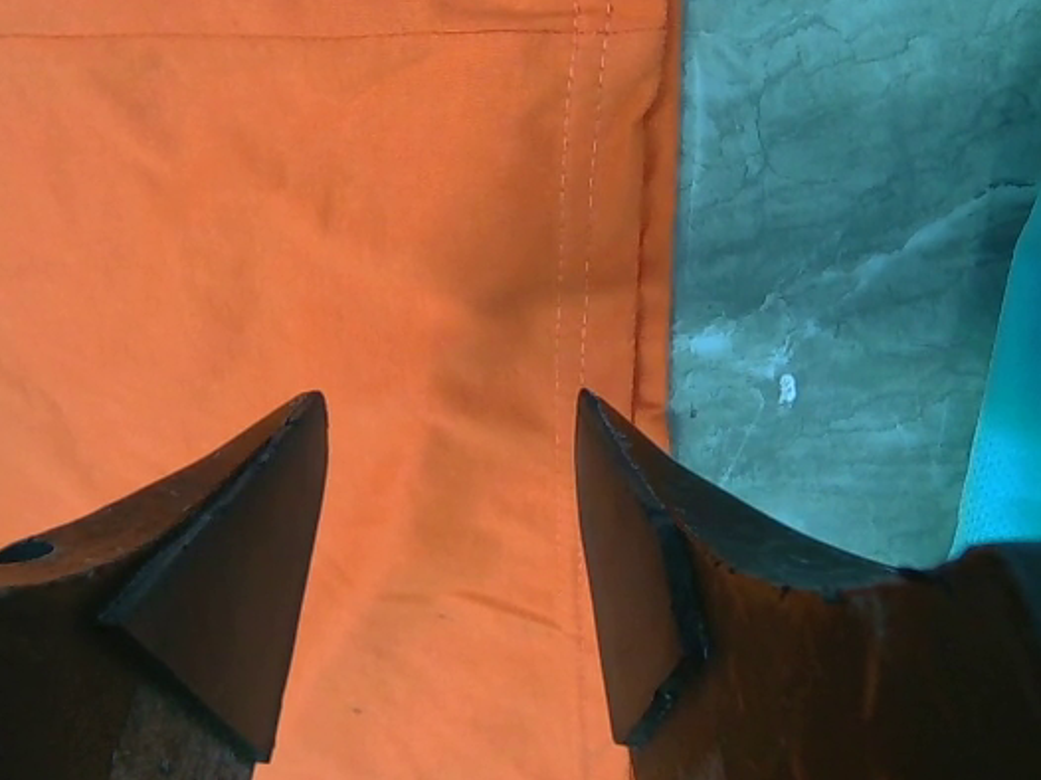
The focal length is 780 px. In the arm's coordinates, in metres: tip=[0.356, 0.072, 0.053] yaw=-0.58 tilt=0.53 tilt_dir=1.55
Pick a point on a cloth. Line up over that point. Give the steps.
Cloth: at (185, 161)
Spot straight below the gripper: (505, 326)
Gap right in the picture ≈ -0.082 m
Gap up in the picture ≈ 0.035 m
Picture right, in the arm's axes = (cos(yaw), sin(yaw)) = (cos(-0.58), sin(-0.58)) = (0.836, -0.548)
Picture up, in the arm's axes = (-sin(yaw), cos(yaw)) = (0.548, 0.836)
Move = gap right × picture right + gap up × picture up = -0.082 × (0.836, -0.548) + 0.035 × (0.548, 0.836) = (-0.049, 0.074) m
Target = tip + move = (0.356, 0.072) + (-0.049, 0.074) = (0.307, 0.146) m
Distance to move = √((-0.049)² + 0.074²) = 0.089 m
Lined up before the move (within 0.02 m)? 0.089 ≥ 0.02, so no
